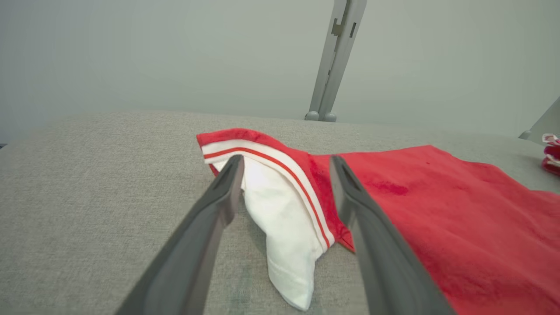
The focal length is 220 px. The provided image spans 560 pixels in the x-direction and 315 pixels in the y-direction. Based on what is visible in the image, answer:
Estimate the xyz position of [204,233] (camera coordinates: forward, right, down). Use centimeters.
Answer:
(6.7, -2.4, 2.6)

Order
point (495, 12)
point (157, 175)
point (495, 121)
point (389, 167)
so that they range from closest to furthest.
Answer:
point (157, 175) → point (389, 167) → point (495, 12) → point (495, 121)

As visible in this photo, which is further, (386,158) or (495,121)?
(495,121)

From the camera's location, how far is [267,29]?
0.516m

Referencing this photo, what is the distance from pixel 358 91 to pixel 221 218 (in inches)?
26.55

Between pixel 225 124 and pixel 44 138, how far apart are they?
23.5 centimetres

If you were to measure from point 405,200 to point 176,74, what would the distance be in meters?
0.580

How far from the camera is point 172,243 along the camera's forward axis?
0.062m

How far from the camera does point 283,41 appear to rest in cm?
54.0

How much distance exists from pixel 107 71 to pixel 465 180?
0.765 meters

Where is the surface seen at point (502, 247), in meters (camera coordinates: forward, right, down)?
(0.203, 0.225, 0.098)

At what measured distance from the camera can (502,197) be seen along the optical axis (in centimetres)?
25.9

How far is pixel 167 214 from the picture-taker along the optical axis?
192 millimetres

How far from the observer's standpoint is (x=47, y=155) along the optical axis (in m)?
0.236

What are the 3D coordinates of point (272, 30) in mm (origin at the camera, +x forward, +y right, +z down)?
(520, -18, -298)

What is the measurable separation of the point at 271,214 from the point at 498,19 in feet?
2.846

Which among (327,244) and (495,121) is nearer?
(327,244)

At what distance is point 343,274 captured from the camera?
0.564 feet

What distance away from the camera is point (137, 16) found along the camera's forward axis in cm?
46.3

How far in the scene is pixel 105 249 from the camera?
6.41 inches

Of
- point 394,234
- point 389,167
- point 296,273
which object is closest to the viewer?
point 394,234

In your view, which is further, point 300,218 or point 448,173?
point 448,173

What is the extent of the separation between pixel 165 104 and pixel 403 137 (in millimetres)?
597
